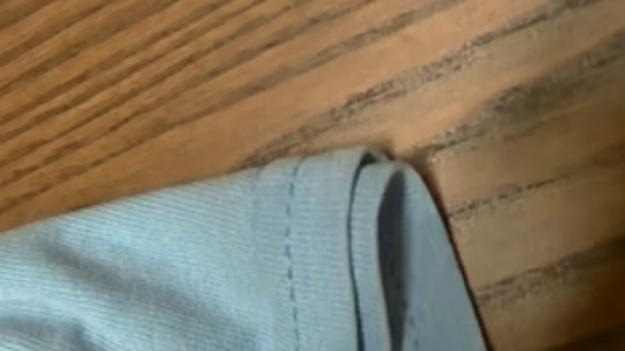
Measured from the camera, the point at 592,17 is 0.09 m away.
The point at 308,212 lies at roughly 0.10 m from the camera.
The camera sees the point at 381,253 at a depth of 0.10 m.
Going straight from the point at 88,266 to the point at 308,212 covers 0.04 m.
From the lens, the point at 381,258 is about 0.10 m away.
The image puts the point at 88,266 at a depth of 0.11 m.
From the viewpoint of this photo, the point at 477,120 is 0.09 m away.
